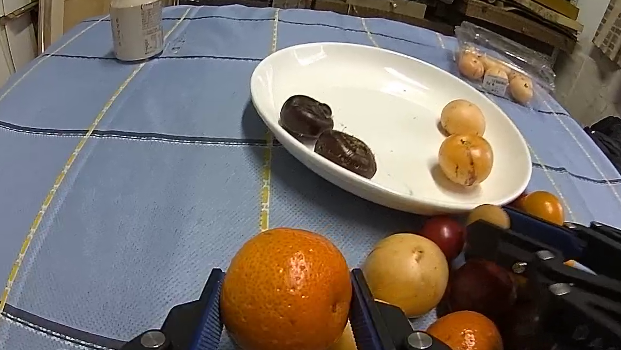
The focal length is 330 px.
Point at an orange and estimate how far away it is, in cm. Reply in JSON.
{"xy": [287, 282], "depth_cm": 9.5}
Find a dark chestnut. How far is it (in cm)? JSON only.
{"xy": [346, 151], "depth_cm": 20.2}
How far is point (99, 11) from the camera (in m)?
1.005
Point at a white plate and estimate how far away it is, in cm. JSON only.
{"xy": [385, 98], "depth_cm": 32.4}
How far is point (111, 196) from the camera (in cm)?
20.1
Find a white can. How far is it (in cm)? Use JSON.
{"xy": [136, 8], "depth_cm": 30.0}
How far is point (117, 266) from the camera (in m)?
0.167
